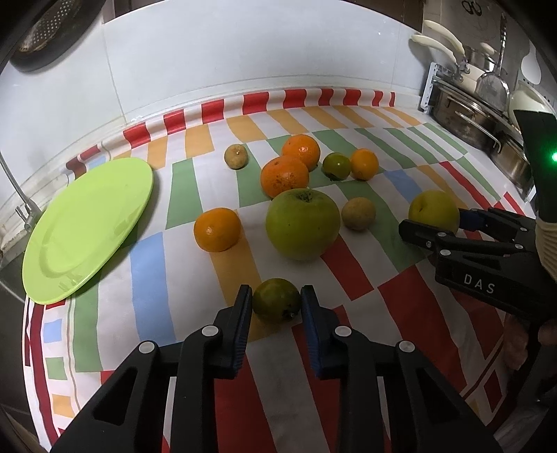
Which one is deeper in the image, the point at (149, 251) or the point at (351, 70)?
=> point at (351, 70)
Depth check: which is nearer the camera, the point at (182, 214) or the point at (435, 105)?
=> point at (182, 214)
Give me the range from the camera to the point at (124, 187). [centimetres] No need to be exact.
=> 20
The point at (351, 70) and the point at (149, 251): distance (centimetres)? No need to be exact.
=> 48
Along the viewing direction, how far away is the point at (374, 229) (centimetres)? No need to be exact.
=> 17
Work out how far the point at (440, 216) is from the camera's viewpoint. [centimetres] No need to be exact.
=> 13
